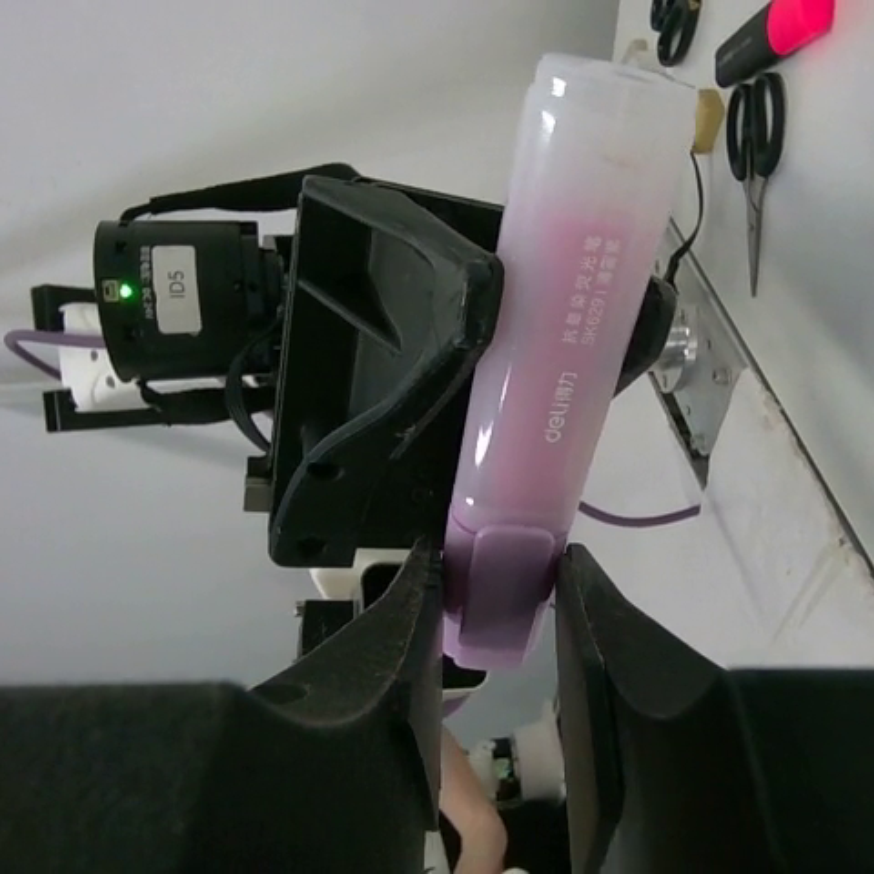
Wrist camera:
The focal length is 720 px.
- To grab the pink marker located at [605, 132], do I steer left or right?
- That's right.
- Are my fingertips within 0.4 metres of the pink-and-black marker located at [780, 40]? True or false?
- true
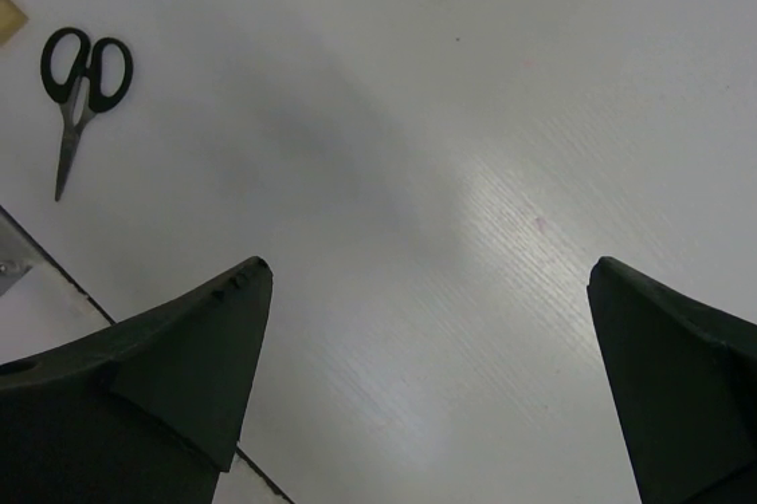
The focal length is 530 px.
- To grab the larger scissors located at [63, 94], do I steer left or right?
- That's left.
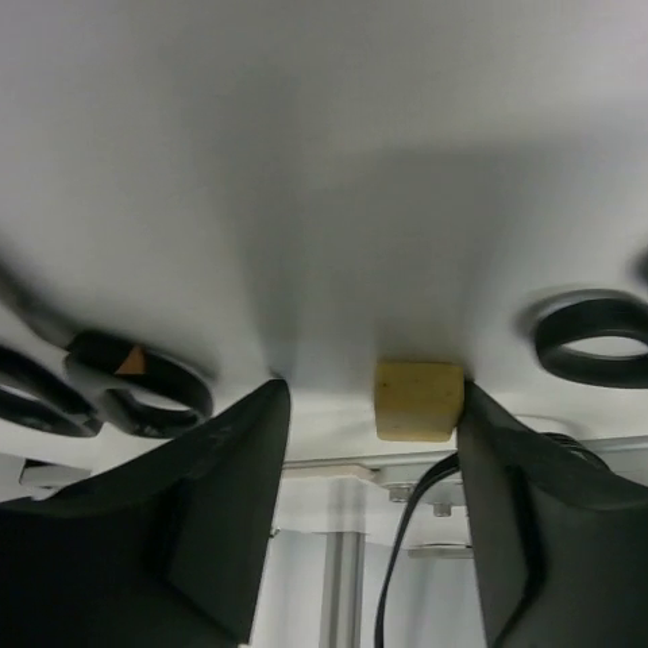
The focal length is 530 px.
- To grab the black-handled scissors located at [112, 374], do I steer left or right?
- That's left.
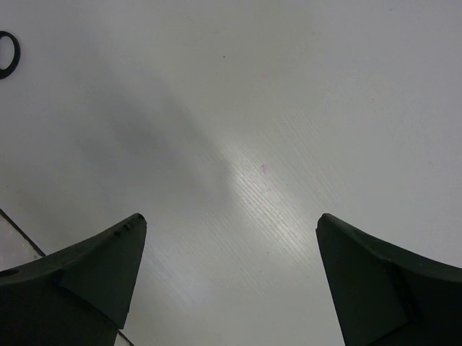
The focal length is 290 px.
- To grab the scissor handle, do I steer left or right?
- That's left.
